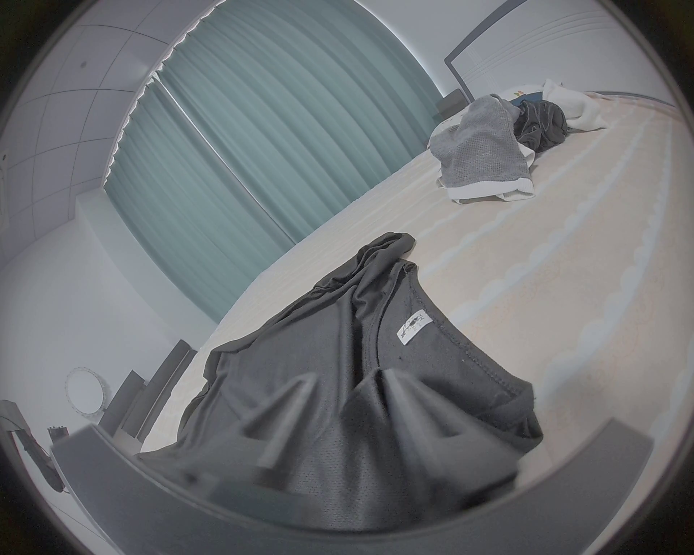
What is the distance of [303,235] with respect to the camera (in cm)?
158.7

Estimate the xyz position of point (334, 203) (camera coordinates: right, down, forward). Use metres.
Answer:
(-0.094, -0.599, 1.447)

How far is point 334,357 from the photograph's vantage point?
0.18 meters

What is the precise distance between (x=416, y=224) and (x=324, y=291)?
186mm

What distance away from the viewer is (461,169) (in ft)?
0.76

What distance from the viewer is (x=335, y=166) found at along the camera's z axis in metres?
1.30

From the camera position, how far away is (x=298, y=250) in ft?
3.22

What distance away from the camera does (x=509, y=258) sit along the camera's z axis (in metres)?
0.13

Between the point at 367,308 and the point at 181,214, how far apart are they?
2214mm

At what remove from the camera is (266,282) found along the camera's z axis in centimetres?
87.6

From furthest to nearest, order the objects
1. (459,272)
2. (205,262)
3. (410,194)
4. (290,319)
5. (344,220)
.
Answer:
1. (205,262)
2. (344,220)
3. (410,194)
4. (290,319)
5. (459,272)

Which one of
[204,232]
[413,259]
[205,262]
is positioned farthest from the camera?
[205,262]

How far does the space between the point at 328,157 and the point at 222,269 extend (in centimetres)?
152.6

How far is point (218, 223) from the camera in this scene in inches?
60.04

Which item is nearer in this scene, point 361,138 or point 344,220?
point 344,220

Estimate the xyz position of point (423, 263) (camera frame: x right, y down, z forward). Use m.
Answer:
(0.090, -0.016, 0.207)

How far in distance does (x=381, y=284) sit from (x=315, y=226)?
143.3 centimetres

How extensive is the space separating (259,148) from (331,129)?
582 mm

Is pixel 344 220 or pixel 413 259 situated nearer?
pixel 413 259

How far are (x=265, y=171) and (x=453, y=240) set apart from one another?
5.160 feet

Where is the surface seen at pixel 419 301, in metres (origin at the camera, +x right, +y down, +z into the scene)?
(0.067, 0.022, 0.165)

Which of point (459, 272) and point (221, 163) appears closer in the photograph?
point (459, 272)

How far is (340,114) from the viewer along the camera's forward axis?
1.10 metres
